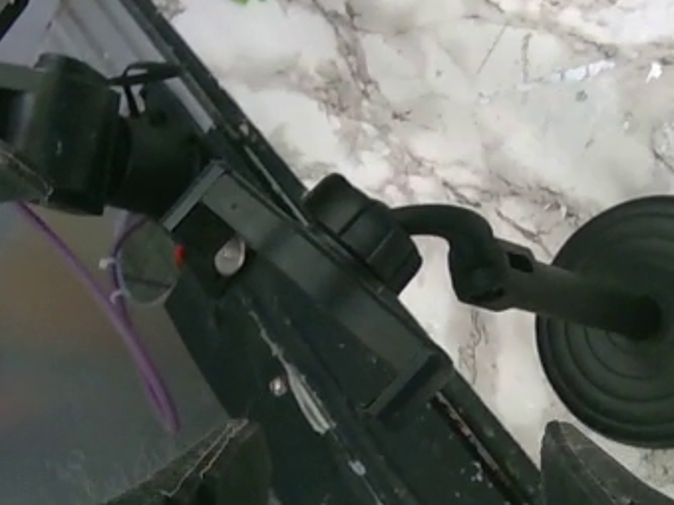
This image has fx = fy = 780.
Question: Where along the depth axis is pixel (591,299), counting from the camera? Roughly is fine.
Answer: Approximately 27 cm.

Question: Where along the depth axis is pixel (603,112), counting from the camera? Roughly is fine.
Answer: Approximately 37 cm.

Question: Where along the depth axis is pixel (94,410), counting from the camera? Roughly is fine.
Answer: Approximately 64 cm.

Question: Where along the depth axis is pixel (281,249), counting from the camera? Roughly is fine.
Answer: Approximately 18 cm.

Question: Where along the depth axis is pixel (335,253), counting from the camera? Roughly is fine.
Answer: Approximately 18 cm.

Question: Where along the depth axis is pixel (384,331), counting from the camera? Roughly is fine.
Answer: Approximately 18 cm.

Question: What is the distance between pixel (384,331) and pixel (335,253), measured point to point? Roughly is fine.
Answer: About 2 cm, straight-line.

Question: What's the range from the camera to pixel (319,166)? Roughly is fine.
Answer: 51 cm or so.

